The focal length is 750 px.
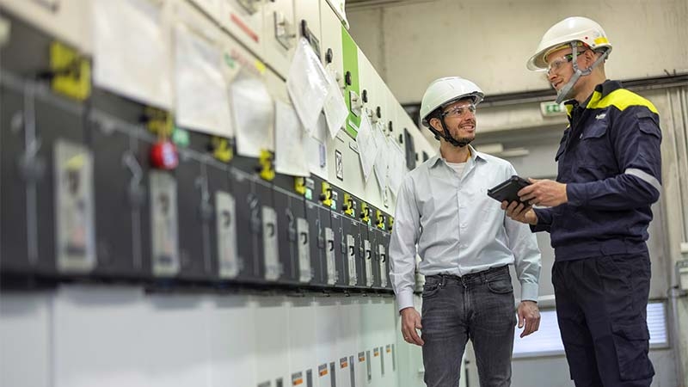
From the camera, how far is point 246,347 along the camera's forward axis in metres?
1.93

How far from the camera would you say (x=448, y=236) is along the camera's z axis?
294 cm

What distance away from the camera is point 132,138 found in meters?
1.37

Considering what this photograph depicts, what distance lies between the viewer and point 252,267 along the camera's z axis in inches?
74.9

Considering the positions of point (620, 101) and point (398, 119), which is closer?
point (620, 101)

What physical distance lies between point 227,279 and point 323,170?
3.43 feet

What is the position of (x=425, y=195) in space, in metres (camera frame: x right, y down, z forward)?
(0.33, 0.01, 3.04)

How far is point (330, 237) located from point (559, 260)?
819 mm

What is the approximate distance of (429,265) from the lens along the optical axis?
295 cm

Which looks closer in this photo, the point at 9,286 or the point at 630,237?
the point at 9,286

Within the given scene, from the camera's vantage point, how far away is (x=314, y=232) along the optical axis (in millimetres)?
2529

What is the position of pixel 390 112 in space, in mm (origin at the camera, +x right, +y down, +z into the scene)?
(282, -498, 4570)

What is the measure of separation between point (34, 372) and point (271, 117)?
1.13 meters

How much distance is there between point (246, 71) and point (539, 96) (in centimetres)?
518

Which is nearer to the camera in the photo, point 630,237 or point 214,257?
point 214,257

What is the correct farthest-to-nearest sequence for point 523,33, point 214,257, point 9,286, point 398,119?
point 523,33
point 398,119
point 214,257
point 9,286

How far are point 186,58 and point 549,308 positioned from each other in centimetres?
578

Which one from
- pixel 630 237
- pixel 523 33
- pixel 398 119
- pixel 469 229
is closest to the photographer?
pixel 630 237

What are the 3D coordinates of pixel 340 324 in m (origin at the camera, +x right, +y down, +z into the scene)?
(-0.01, 0.52, 2.96)

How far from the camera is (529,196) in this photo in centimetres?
256

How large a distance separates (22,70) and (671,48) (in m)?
6.46

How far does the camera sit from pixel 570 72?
2.77m

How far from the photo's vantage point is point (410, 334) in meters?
2.88
